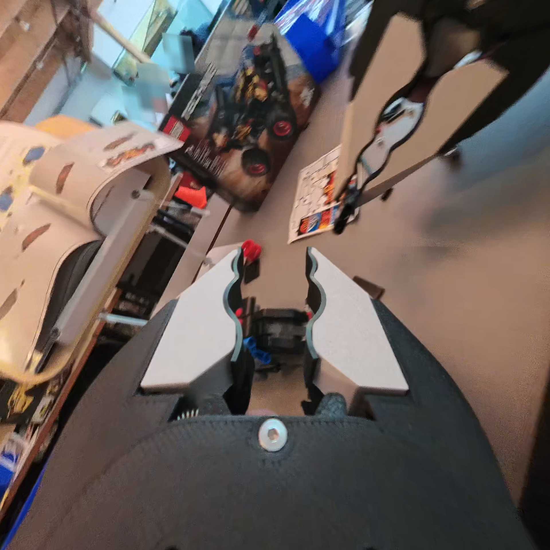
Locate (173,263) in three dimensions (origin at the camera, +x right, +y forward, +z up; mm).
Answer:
(-626, 1419, 73)

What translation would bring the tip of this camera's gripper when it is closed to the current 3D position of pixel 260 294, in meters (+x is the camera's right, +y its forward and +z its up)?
(-0.020, 0.170, -0.042)

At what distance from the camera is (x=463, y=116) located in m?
0.128

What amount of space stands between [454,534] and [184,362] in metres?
0.066

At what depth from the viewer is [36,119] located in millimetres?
4809

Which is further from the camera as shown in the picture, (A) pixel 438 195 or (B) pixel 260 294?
(B) pixel 260 294

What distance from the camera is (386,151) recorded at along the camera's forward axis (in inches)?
10.38

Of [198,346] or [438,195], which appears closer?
[198,346]

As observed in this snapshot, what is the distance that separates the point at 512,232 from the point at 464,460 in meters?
0.172

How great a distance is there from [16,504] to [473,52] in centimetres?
279.0

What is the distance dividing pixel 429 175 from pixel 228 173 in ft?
0.946

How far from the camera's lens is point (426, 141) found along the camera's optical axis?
0.140 metres

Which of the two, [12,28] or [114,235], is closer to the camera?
[114,235]

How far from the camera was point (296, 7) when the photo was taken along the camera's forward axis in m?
0.482

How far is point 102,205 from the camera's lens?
30.8 centimetres

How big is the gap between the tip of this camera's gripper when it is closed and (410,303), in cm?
11.6

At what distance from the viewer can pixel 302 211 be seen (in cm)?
33.0

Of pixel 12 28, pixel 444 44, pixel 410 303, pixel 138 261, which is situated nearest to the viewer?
pixel 444 44

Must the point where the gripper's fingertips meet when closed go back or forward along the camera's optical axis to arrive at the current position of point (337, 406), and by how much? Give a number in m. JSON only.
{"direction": "back", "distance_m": 0.095}

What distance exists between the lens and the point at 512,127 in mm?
179

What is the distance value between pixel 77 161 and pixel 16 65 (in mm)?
7079

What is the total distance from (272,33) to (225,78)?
114mm

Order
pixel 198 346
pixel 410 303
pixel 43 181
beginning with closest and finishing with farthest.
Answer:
pixel 198 346 < pixel 410 303 < pixel 43 181

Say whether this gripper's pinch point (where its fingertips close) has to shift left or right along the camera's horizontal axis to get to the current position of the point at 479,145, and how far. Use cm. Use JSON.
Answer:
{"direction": "right", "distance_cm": 17.0}

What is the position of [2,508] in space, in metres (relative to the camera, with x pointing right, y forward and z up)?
(-1.548, 1.310, -1.327)

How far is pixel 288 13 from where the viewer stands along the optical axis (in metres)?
0.496

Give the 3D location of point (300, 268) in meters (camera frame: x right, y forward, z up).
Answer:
(0.031, 0.286, 0.008)
